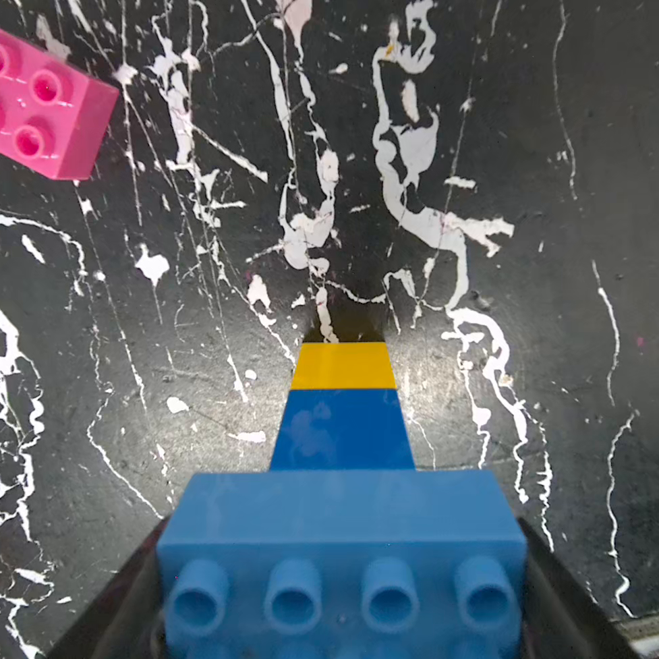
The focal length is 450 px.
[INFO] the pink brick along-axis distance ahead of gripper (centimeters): 7.6
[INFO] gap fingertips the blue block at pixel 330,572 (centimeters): 2.6
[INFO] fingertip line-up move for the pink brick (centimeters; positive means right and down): (-9.3, -7.0)
